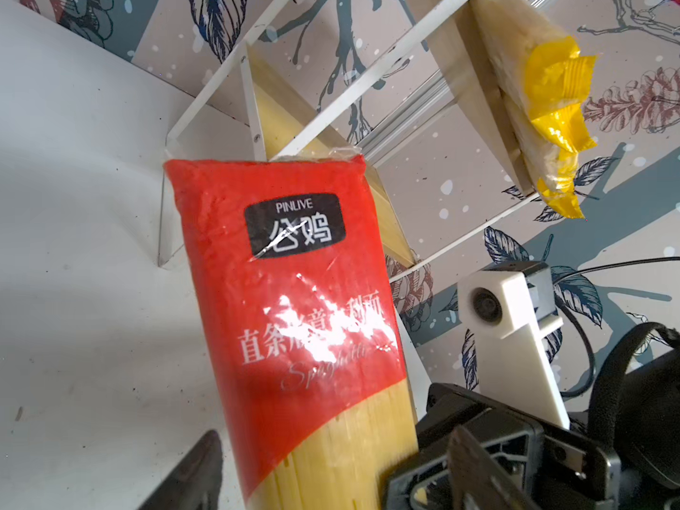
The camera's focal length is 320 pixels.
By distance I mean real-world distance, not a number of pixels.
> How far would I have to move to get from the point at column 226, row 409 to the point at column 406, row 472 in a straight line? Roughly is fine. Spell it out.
Eighty-three millimetres
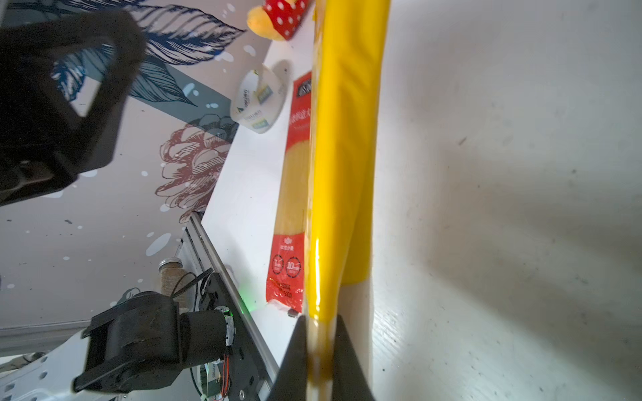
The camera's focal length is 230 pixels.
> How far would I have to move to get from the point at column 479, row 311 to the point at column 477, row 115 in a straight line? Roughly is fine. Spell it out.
One hundred forty millimetres
